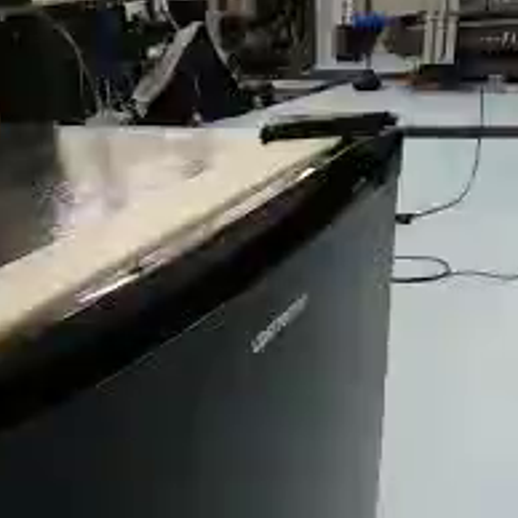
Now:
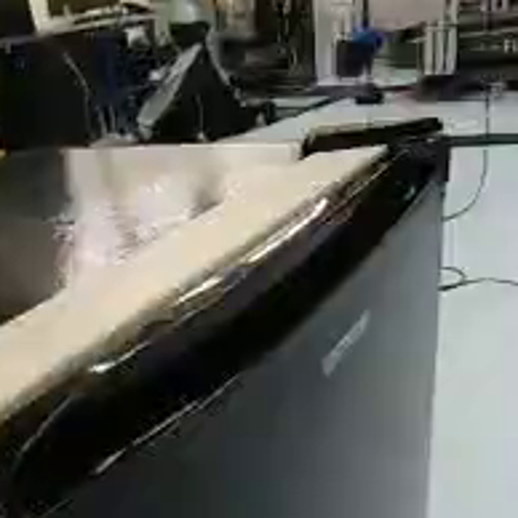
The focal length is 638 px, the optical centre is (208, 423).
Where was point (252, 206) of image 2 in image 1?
[209, 188]
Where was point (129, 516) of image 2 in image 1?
[47, 466]
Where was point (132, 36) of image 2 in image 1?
[131, 10]
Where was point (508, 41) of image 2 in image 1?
[508, 33]
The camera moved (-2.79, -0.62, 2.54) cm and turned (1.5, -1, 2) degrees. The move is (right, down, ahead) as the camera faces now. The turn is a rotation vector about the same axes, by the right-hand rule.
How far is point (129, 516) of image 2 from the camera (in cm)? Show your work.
Same point in image 1: (47, 466)
Lens distortion: small
Corrected for the turn = (47, 466) rotated by (-1.5, 1, -2) degrees = (60, 488)
Disparity in x = 60 - 129 = -69 px
Pixels from centre = 60 - 208 = -148 px
Depth = (focal length * move right - pixels from centre * move ahead) / disparity = (638 * (-2.79) - (-148) * 2.54) / (-69) = (-1780.02 - (-375.92)) / (-69) = -1404.1 / (-69) = 20.3 cm
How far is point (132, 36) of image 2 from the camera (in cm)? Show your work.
Same point in image 1: (131, 10)
Lens distortion: small
Corrected for the turn = (131, 10) rotated by (-1.5, 1, -2) degrees = (130, 37)
Disparity in x = 130 - 132 = -2 px, too small to triangulate
Depth by eye: about 615.3 cm
